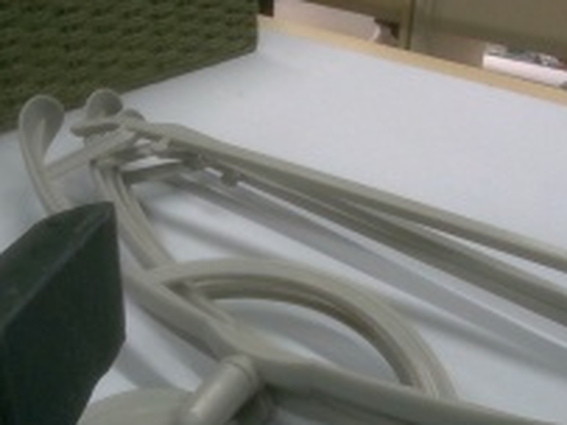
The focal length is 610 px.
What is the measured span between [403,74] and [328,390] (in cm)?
36.9

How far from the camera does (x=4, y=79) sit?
1.281ft

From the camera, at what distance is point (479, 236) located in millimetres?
280

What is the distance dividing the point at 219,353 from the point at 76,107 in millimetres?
284

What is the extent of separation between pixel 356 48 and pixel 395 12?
1287 millimetres

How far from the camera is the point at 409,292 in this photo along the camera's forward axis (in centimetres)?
27.1

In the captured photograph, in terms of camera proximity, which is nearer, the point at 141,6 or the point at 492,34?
the point at 141,6

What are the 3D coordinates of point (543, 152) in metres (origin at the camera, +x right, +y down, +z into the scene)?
(0.167, -0.039, 0.385)

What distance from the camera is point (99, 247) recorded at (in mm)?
91

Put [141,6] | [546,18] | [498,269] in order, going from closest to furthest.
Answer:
1. [498,269]
2. [141,6]
3. [546,18]

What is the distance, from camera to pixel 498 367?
0.23m

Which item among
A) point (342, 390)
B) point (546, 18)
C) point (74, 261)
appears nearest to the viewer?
point (74, 261)

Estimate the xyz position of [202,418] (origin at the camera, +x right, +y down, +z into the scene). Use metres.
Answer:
(-0.025, 0.063, 0.188)

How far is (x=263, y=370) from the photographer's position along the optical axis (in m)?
0.20

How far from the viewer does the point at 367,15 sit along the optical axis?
1.82 m

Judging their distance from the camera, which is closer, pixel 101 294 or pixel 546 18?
pixel 101 294

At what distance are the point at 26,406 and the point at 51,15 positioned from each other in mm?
382

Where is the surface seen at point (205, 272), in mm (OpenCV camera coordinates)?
(-32, 24, 251)

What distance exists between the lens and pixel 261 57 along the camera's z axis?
54.0cm

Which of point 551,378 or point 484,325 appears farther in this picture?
point 484,325

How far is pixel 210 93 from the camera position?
0.47m

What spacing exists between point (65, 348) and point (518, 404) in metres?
0.18

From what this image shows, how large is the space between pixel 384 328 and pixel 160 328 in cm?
9.1
